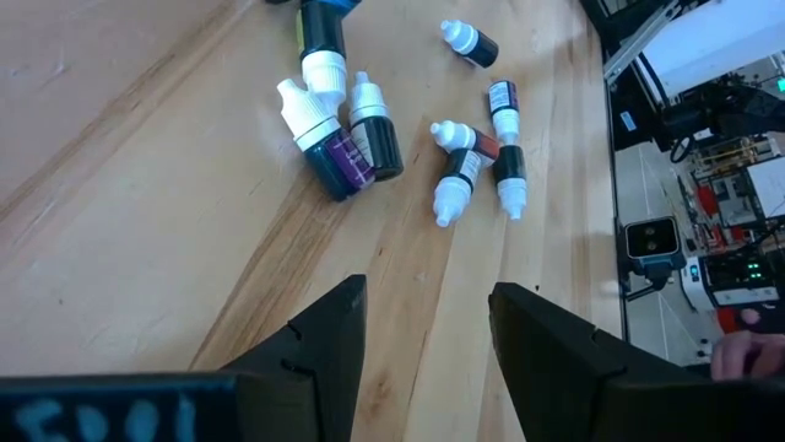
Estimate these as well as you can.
If the small dark food coloring bottle @ (470, 42) were mistakenly moved to exactly where the white cap @ (323, 63) is, would it shift to the right or left?
(A) right
(B) left
-> (B)
If every pixel's x is replaced by the image width minus x, which side of the small dark food coloring bottle @ (470, 42) does the white cap @ (323, 63) land on, left or right?
(A) left
(B) right
-> (B)
